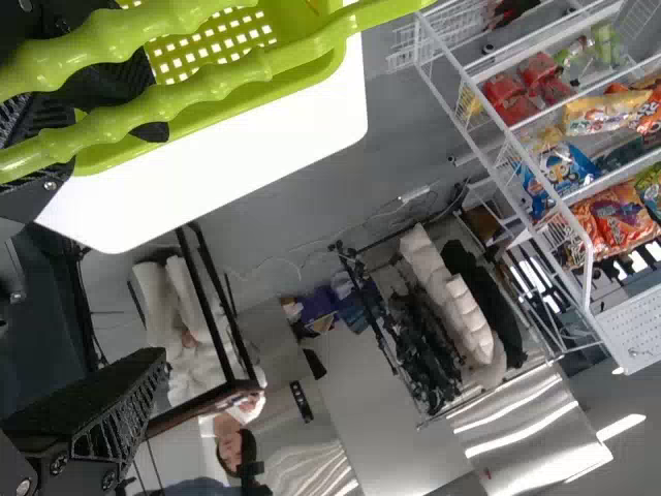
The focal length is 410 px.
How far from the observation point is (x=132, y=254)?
7.245 ft

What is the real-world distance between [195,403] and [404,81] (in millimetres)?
1719

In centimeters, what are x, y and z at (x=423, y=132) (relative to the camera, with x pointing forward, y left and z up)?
(247.4, -57.5, 68.0)

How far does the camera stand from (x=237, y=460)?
2.100 metres

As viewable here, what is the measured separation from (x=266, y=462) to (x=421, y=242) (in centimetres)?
225.8

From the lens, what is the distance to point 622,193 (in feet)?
4.364

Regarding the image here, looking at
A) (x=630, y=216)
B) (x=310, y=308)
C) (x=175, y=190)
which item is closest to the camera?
(x=175, y=190)

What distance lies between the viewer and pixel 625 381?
575.6 cm

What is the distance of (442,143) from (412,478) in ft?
10.799

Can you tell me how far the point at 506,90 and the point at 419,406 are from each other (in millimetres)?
2479

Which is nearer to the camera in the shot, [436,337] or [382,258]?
[436,337]

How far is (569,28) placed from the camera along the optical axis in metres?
1.392

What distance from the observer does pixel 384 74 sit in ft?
6.124

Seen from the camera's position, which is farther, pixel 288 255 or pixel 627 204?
pixel 288 255

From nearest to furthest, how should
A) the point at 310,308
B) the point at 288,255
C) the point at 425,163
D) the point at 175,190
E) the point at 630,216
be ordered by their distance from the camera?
the point at 175,190
the point at 630,216
the point at 425,163
the point at 288,255
the point at 310,308

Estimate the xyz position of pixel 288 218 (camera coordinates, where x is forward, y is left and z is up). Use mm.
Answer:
(2732, 275, 172)

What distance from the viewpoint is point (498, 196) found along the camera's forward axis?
12.045 ft

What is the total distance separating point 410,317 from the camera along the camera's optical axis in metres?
3.009

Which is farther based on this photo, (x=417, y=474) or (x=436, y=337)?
(x=417, y=474)

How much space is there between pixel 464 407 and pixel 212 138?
3.173 m

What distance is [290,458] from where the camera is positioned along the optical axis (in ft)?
11.261

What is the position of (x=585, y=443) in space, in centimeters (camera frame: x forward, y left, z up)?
(320.1, -203.6, -159.4)

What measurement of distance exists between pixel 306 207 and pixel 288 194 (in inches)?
9.60
